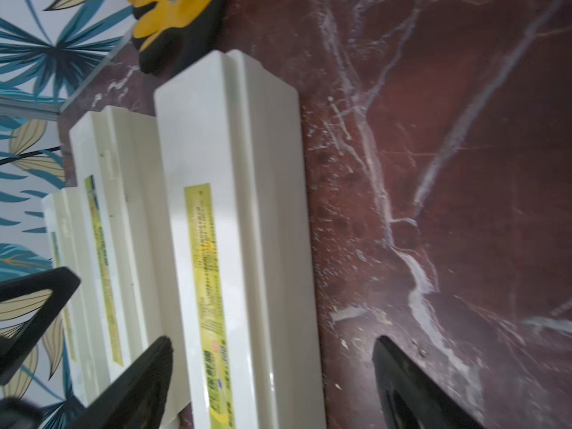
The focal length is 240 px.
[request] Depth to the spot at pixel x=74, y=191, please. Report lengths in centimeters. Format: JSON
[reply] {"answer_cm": 37.4}
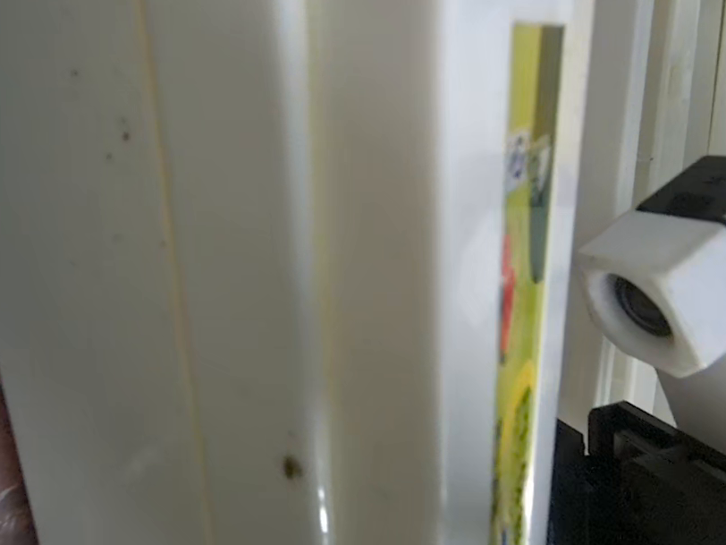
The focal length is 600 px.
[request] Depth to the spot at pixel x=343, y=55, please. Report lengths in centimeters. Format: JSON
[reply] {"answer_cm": 6.5}
